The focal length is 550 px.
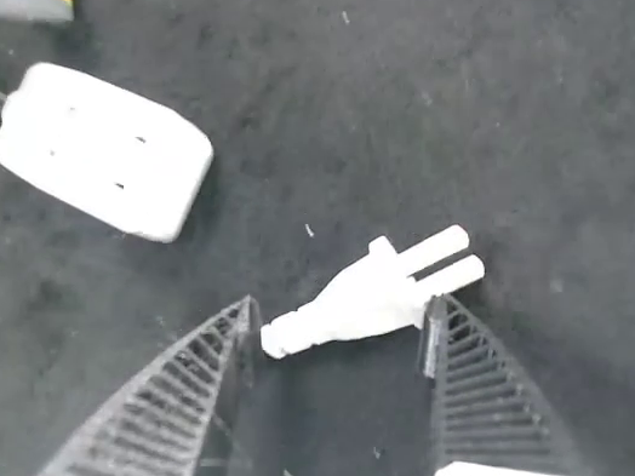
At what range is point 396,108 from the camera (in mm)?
137

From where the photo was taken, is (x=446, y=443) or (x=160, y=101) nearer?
(x=446, y=443)

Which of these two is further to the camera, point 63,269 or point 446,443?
point 63,269

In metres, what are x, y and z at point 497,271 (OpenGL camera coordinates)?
(0.042, -0.008, -0.128)

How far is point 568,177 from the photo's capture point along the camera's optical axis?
0.127 meters

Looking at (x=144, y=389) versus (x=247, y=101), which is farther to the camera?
(x=247, y=101)

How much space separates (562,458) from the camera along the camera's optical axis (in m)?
0.082

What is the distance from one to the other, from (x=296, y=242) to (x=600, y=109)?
77 mm

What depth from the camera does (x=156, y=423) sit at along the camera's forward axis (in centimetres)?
9.0

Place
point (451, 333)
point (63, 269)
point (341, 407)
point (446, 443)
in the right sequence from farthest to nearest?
point (63, 269) → point (341, 407) → point (451, 333) → point (446, 443)

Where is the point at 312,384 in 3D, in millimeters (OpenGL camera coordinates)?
(-1, -36, -134)

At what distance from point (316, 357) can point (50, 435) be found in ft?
0.253

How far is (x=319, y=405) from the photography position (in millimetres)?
133

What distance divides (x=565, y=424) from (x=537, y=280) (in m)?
0.032

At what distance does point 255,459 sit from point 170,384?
0.151ft

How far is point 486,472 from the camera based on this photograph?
7.8cm

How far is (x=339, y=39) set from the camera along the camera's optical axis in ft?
0.468

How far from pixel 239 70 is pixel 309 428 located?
9.4 centimetres

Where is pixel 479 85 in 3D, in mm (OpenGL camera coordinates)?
(39, 37, -134)

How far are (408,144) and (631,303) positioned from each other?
0.200ft

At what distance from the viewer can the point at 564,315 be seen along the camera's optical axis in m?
0.124

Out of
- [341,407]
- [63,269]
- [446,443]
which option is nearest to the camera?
[446,443]

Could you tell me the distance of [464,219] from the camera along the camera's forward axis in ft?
0.429
